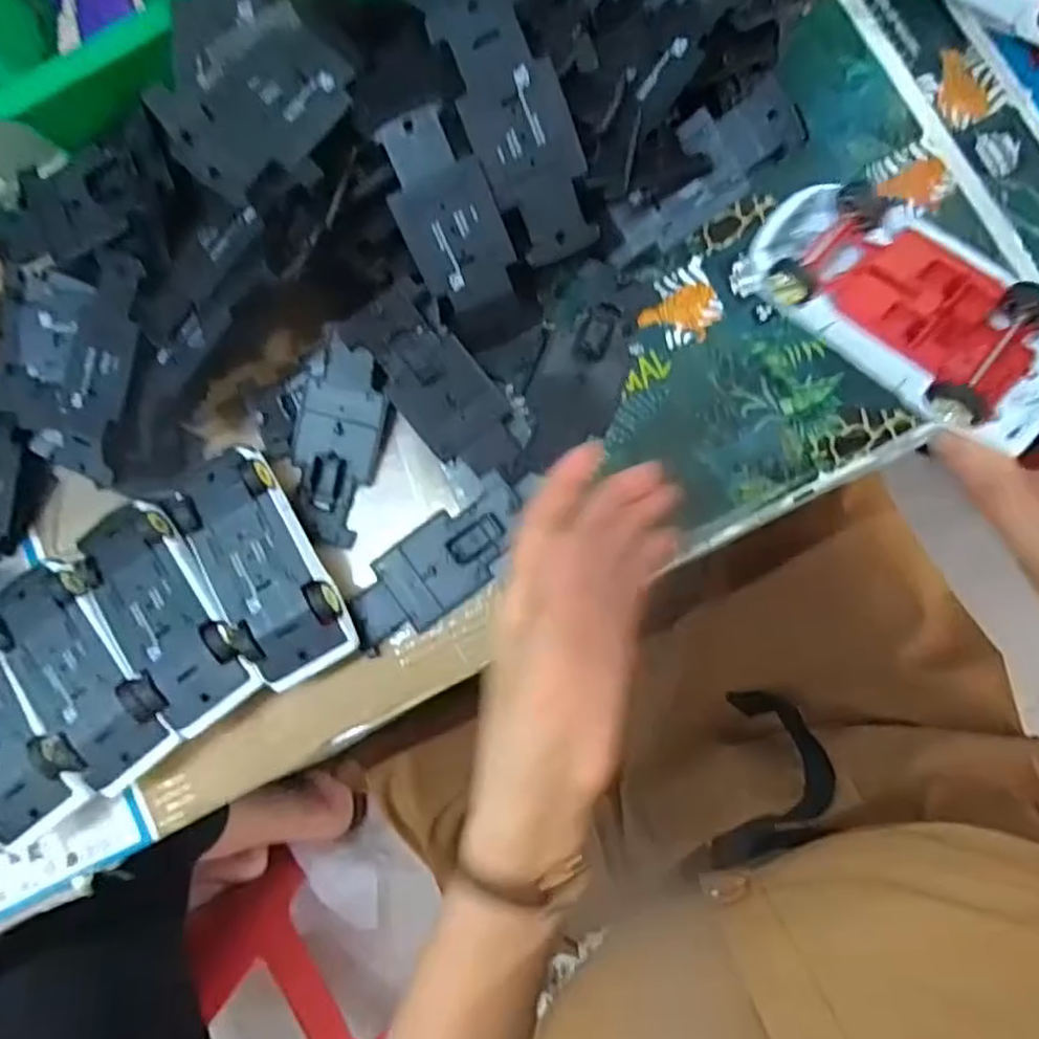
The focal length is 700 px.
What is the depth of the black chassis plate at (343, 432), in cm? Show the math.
Opposite edges: (367, 352), (309, 527)
Physical span ~ 10.5 cm
Apparent span = sqrt((367 - 309)**2 + (527 - 352)**2) = 184 px
Distance from the camera = focal length * physical span / apparent span = 700 * 10.5 / 184 = 39.9 cm
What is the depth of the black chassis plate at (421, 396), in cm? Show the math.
Opposite edges: (368, 304), (516, 478)
Physical span ~ 12.4 cm
Apparent span = sqrt((516 - 368)**2 + (478 - 304)**2) = 228 px
Distance from the camera = focal length * physical span / apparent span = 700 * 12.4 / 228 = 38.1 cm
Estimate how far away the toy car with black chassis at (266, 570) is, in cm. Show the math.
Opposite edges: (204, 471), (317, 674)
Physical span ~ 12.8 cm
Apparent span = sqrt((317 - 204)**2 + (674 - 471)**2) = 232 px
Distance from the camera = focal length * physical span / apparent span = 700 * 12.8 / 232 = 38.6 cm
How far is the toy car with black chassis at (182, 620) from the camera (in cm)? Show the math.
Opposite edges: (106, 515), (221, 718)
Physical span ~ 13.0 cm
Apparent span = sqrt((221 - 106)**2 + (718 - 515)**2) = 233 px
Distance from the camera = focal length * physical span / apparent span = 700 * 13.0 / 233 = 39.1 cm
